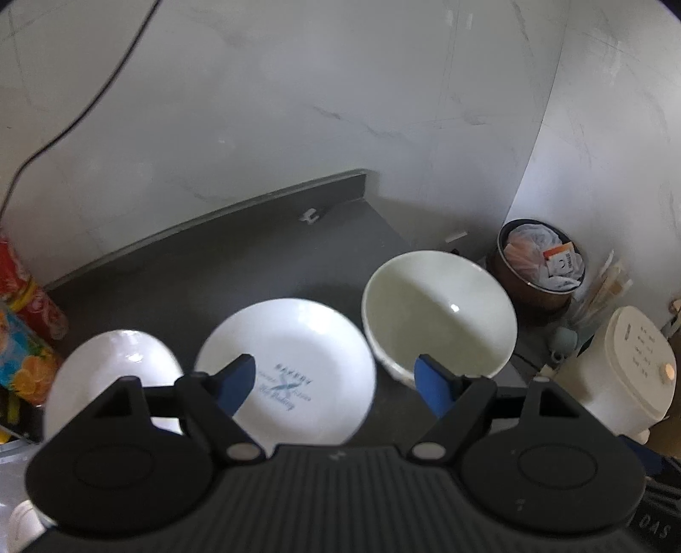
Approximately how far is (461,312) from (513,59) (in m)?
0.539

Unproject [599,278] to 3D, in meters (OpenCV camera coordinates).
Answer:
(0.593, -0.012, 0.532)

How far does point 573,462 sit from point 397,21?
484 mm

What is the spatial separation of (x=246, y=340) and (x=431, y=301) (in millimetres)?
210

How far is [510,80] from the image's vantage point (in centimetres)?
47.7

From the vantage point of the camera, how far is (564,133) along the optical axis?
57.6 cm

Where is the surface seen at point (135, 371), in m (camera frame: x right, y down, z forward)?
(-0.234, 0.102, 0.300)

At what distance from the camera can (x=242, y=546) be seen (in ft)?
0.110

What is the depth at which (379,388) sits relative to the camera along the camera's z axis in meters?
0.311

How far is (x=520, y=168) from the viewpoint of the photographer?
2.372 ft

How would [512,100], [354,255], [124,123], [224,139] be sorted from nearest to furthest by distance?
[124,123], [224,139], [354,255], [512,100]

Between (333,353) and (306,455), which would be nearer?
(306,455)

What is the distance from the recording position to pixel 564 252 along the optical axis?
22.68 inches

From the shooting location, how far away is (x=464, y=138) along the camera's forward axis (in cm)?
54.7

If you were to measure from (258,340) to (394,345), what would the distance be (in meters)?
0.148

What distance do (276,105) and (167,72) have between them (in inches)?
5.74

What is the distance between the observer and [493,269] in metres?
0.662

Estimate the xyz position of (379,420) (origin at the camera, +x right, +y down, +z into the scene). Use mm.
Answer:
(41, 135, 288)

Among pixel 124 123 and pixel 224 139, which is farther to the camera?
pixel 224 139

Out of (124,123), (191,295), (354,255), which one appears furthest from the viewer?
(354,255)

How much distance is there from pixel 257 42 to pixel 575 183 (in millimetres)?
779

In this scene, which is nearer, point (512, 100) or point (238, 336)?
point (238, 336)

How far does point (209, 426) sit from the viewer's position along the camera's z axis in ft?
0.222
